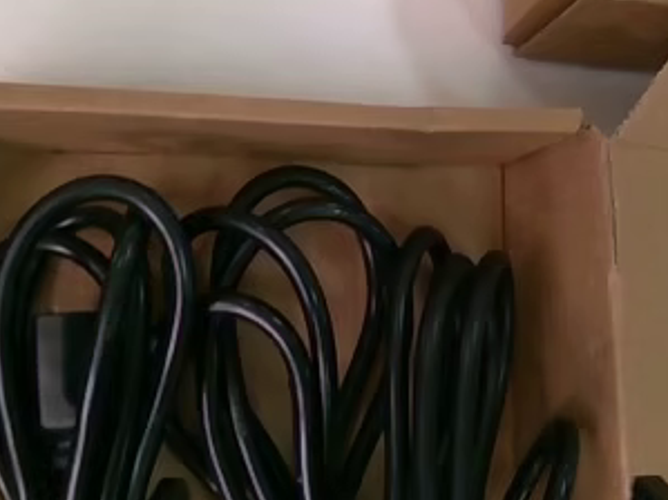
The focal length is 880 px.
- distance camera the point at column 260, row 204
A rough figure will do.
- about 10 inches
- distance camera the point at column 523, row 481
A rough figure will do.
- about 10 inches
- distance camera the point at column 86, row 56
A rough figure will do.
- about 11 inches
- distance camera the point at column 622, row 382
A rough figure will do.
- about 10 inches
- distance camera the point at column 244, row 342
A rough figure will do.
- about 10 inches
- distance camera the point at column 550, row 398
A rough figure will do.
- about 11 inches
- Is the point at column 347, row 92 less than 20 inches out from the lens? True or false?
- true
